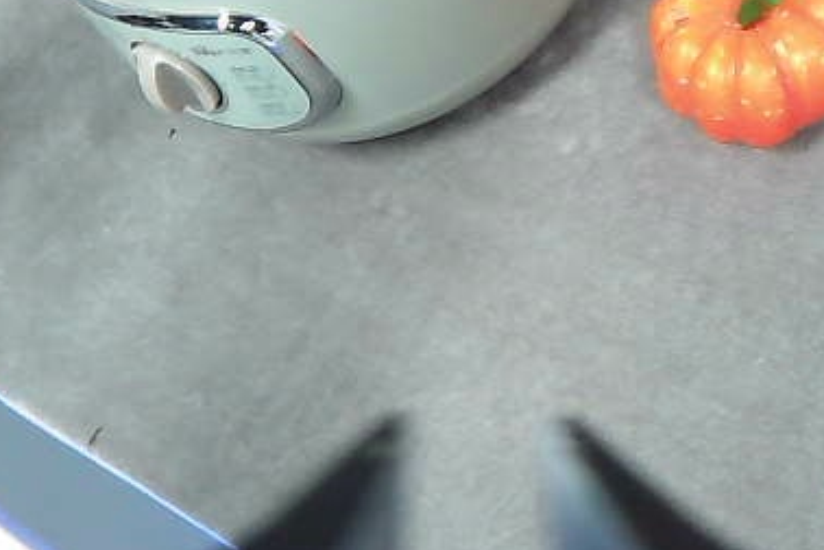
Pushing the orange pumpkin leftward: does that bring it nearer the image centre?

yes

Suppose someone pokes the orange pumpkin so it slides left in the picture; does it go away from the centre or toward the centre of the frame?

toward the centre

